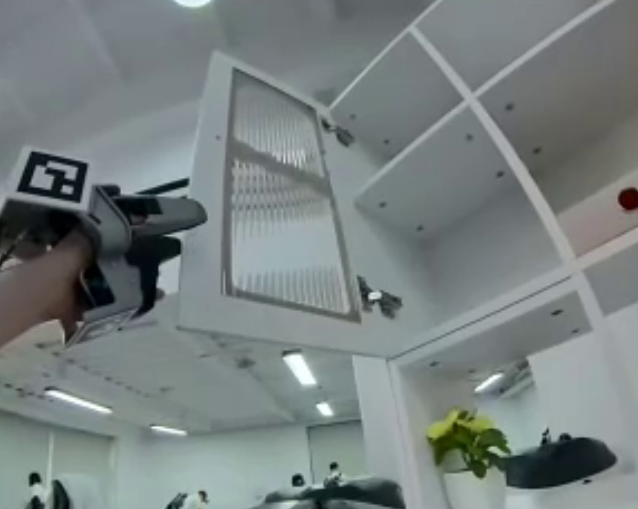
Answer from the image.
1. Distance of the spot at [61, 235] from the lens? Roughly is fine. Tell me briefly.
27 cm.
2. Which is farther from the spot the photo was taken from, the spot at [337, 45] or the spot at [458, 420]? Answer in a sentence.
The spot at [337, 45] is the more distant one.
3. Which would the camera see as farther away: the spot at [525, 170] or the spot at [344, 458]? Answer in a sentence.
The spot at [344, 458] is more distant.
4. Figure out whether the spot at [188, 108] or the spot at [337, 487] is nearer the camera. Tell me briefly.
Closer: the spot at [337, 487]
